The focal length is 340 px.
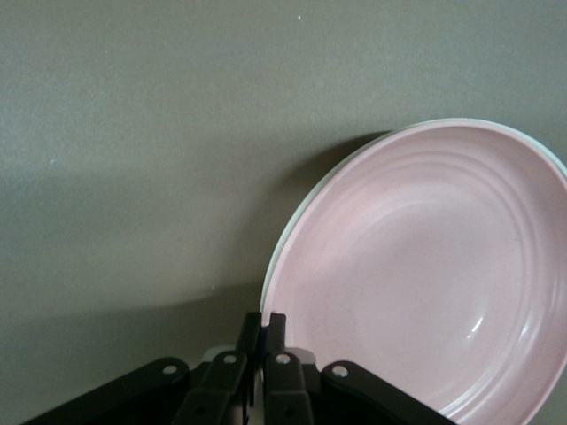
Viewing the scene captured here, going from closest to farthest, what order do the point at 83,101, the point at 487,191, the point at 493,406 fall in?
the point at 83,101, the point at 487,191, the point at 493,406

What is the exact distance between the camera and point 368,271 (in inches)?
7.08

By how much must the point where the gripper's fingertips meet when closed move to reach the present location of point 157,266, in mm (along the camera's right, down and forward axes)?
(-56, -37, 11)

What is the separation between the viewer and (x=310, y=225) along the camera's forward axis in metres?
0.159

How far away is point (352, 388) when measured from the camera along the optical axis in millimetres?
101

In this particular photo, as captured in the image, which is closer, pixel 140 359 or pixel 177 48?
pixel 177 48

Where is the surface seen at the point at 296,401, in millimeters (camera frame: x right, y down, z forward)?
(3, 49, 89)

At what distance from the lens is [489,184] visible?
0.175 metres

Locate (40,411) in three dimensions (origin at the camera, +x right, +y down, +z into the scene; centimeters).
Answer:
(-12.9, 10.2, 17.9)

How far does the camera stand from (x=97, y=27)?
14.9 cm

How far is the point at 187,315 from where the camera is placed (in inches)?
7.18

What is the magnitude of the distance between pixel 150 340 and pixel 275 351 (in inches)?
3.56

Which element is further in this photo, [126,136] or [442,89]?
[442,89]

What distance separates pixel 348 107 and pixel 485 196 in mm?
85

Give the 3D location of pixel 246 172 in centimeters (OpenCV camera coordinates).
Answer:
(-2.0, -2.2, 17.4)

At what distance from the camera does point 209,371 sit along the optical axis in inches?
4.38

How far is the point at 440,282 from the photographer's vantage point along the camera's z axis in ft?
0.619

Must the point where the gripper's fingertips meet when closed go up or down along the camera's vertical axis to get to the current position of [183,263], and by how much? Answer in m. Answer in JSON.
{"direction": "up", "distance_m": 0.038}

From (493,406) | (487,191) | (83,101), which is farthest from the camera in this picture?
(493,406)

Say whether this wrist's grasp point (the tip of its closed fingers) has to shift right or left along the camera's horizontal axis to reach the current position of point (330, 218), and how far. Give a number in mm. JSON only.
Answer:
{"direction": "right", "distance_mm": 32}

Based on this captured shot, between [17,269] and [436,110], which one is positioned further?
[436,110]

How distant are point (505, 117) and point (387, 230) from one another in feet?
0.322

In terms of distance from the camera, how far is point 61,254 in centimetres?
16.5

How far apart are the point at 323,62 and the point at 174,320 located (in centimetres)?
15.4

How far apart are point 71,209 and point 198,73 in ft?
0.289

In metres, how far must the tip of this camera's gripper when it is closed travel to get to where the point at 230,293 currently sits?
0.035

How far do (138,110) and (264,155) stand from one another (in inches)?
2.45
